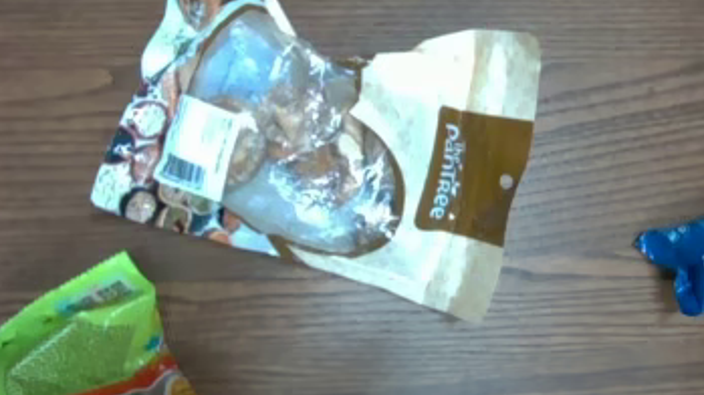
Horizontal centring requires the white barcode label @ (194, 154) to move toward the right.
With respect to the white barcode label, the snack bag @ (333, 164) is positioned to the right in the frame.
